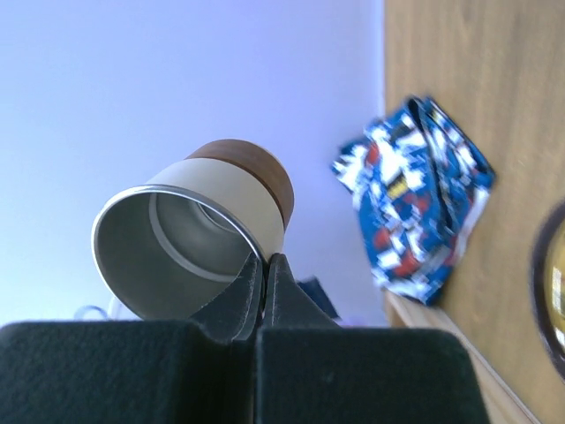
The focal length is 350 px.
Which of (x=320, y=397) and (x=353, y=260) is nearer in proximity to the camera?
(x=320, y=397)

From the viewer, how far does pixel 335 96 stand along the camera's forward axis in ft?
1.948

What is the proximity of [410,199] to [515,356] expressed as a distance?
198 mm

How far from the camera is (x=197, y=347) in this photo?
41 millimetres

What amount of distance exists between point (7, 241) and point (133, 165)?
0.292 metres

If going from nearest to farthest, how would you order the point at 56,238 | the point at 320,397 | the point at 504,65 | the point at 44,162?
1. the point at 320,397
2. the point at 504,65
3. the point at 44,162
4. the point at 56,238

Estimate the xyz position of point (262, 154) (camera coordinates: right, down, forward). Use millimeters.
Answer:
(-11, -31, 173)

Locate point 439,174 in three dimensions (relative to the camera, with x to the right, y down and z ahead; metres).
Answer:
(0.179, -0.048, 0.398)

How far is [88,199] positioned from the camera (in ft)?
2.071

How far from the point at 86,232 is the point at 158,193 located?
589 mm

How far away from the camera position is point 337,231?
0.707 m

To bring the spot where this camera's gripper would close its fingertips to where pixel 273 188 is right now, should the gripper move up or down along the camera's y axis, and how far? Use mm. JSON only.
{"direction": "up", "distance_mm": 31}

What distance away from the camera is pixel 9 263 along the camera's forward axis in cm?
66.9

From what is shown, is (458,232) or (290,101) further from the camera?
(290,101)

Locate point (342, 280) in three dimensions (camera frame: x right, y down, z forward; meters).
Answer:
(0.126, 0.141, 0.759)

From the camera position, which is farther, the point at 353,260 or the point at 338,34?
the point at 353,260

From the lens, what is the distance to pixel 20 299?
0.713m

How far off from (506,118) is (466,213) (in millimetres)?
105

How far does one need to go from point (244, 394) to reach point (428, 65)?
0.451 m

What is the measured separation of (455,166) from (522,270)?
120 millimetres

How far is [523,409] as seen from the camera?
1.062 feet

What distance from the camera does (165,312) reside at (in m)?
0.166

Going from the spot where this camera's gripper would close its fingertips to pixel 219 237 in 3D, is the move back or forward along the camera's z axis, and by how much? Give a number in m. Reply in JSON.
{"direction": "forward", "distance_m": 0.044}

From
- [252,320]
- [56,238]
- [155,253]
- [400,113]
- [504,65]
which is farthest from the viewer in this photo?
[56,238]

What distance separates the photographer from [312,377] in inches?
1.20

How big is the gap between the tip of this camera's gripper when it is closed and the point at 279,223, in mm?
17

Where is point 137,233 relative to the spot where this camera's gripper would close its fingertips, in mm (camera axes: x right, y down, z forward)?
(-65, -10, 16)
